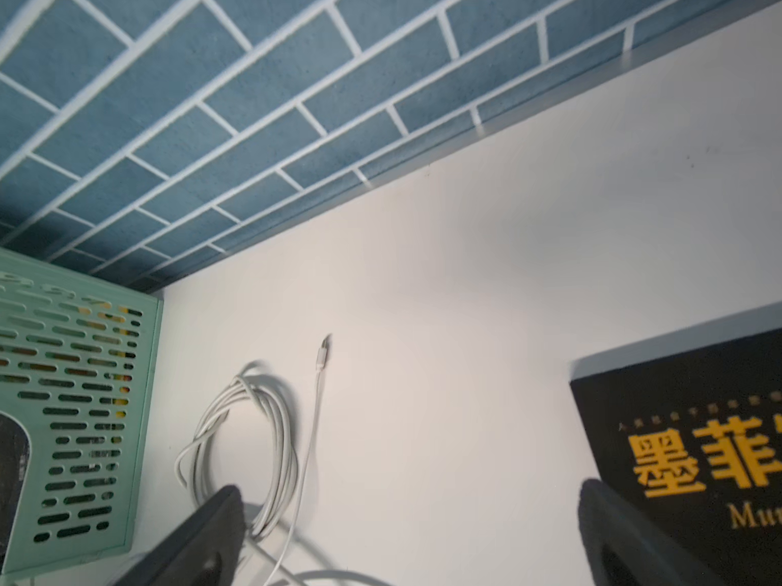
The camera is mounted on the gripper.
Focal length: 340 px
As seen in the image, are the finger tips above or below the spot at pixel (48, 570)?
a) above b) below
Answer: a
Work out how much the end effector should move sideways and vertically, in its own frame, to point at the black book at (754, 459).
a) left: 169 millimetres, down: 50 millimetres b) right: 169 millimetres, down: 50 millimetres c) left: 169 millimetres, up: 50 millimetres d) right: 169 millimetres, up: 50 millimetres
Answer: b
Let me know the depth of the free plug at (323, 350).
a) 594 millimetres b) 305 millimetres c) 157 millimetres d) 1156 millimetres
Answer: b
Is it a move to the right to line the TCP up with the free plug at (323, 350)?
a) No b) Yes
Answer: a
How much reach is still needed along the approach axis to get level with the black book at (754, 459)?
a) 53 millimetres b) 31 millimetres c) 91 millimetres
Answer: a
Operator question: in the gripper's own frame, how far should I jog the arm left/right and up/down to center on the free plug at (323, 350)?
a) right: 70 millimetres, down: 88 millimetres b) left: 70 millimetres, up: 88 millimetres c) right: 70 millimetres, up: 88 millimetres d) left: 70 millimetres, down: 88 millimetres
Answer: d
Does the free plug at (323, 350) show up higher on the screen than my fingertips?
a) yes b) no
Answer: a
